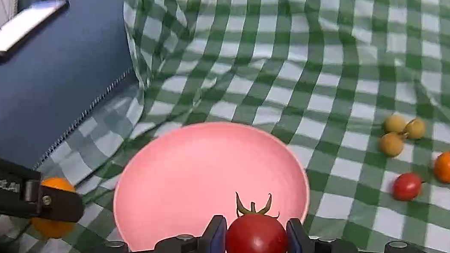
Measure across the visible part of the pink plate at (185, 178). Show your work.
Real span ≈ 19.6 cm
Edges: (114, 197), (299, 163)
Span in pixels = √((299 − 114)² + (197 − 163)²) = 188 px
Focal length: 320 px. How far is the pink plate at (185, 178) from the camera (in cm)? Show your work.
Depth = focal length × real span / span in pixels = 320 × 19.6 / 188 = 33.4 cm
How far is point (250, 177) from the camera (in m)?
0.34
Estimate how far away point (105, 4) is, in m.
0.41
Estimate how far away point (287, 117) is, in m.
0.43
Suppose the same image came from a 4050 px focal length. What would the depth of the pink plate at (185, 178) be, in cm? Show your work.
Depth = focal length × real span / span in pixels = 4050 × 19.6 / 188 = 422.2 cm
